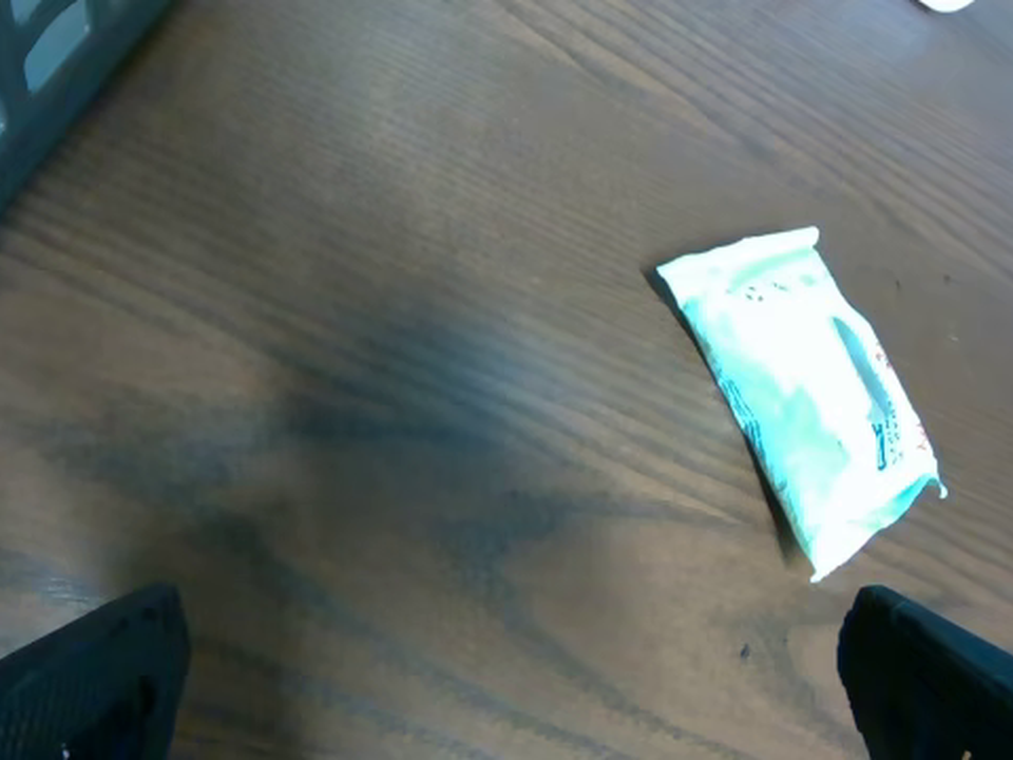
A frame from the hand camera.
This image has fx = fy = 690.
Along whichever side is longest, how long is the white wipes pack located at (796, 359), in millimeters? I make the white wipes pack located at (796, 359) about 119 mm.
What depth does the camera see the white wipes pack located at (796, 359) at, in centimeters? It's roughly 24.6 cm from the lens.
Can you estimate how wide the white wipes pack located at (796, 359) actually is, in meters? Just about 0.060 m.
